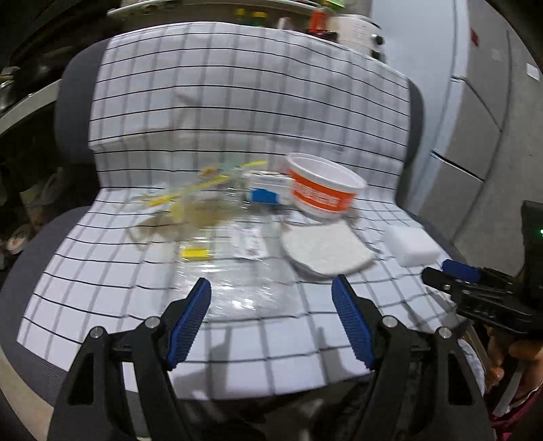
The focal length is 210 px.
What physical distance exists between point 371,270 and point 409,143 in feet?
1.20

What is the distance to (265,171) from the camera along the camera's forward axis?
0.39 metres

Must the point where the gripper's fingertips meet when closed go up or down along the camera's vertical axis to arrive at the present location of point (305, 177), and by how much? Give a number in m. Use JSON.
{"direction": "up", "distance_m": 0.109}

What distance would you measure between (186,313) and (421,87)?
2.598 ft

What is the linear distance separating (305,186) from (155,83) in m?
0.31

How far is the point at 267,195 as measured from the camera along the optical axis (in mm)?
299

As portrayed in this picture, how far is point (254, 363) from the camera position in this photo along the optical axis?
14.1cm

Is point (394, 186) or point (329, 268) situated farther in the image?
point (394, 186)

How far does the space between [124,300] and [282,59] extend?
0.43 meters

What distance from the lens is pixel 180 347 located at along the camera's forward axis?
61mm

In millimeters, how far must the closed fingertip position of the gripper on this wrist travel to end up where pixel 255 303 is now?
69

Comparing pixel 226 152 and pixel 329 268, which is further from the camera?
pixel 226 152

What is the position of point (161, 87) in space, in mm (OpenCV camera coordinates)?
(-182, -235, 251)

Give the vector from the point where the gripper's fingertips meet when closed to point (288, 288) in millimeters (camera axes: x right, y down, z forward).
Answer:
(18, 26, 77)

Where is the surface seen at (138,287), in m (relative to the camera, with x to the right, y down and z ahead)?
(-0.143, 0.063, 0.187)

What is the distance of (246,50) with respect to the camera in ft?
0.85

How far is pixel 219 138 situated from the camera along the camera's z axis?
327 millimetres

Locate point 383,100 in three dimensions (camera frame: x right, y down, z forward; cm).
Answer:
(25.2, -28.7, 35.3)

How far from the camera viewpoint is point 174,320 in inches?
2.68

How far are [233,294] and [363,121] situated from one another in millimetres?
408

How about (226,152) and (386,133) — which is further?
(386,133)

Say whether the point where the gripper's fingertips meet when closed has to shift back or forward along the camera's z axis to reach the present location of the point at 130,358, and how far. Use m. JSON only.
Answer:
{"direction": "back", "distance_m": 0.079}

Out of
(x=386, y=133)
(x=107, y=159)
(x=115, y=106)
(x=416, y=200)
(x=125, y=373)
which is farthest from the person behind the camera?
(x=416, y=200)

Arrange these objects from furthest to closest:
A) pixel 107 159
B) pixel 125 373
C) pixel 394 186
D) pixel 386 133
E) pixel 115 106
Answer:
1. pixel 394 186
2. pixel 386 133
3. pixel 107 159
4. pixel 115 106
5. pixel 125 373

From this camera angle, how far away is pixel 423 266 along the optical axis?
276 millimetres

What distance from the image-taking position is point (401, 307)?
20.6cm

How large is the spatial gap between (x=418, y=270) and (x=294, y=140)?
316 millimetres
